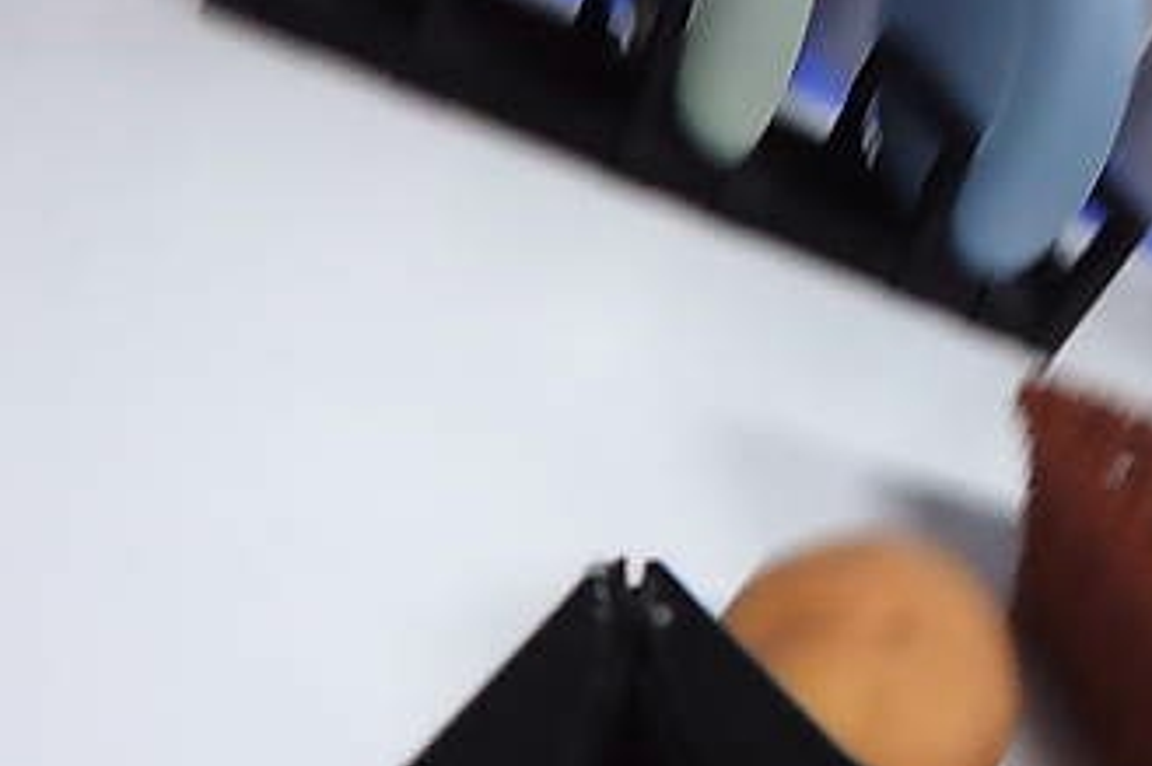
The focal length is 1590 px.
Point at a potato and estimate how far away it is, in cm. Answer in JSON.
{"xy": [884, 662], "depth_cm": 31.5}
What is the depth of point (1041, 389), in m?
0.493
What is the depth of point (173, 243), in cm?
42.5
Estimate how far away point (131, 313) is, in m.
0.387
